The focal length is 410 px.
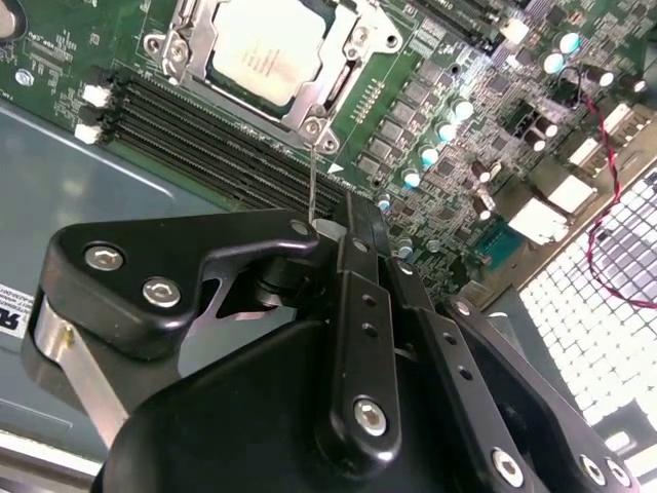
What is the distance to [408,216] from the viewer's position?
8.96 inches

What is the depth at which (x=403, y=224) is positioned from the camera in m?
0.230

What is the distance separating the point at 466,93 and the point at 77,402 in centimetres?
19.0

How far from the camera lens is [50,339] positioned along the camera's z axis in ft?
0.245

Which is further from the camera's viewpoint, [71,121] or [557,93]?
[71,121]

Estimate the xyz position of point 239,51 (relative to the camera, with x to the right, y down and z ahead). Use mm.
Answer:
(-38, -85, 179)

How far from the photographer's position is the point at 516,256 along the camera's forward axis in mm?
217

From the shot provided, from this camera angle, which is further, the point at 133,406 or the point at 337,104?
the point at 337,104

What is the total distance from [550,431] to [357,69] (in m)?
0.157

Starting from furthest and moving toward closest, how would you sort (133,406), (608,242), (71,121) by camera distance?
(71,121)
(608,242)
(133,406)

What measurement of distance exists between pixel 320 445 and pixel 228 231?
53mm

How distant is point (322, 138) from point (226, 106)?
0.049 m

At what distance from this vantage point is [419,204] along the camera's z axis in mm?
223

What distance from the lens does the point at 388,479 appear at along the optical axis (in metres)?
0.061

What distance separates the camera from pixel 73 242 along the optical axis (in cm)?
7.2

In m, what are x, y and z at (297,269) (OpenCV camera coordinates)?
(-0.008, 0.007, 0.108)

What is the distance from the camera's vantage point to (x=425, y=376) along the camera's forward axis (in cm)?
8.5

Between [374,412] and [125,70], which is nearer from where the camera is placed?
[374,412]

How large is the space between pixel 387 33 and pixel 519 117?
0.075m

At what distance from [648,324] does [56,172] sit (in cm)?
26.3

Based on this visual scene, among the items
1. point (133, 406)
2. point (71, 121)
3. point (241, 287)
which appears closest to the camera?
point (133, 406)

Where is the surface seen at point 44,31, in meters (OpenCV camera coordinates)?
(-0.131, -0.099, 0.187)

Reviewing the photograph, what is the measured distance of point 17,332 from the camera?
29.8 centimetres
